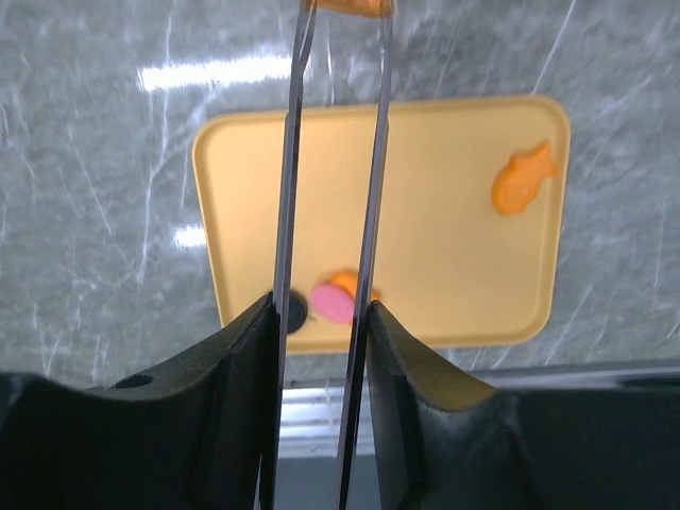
To centre the yellow tray at (x=465, y=273), which direction would be counterproductive to pan, right or left? left
Is the claim 'the yellow tray at (x=465, y=273) is not on the left side of the photo' correct? yes
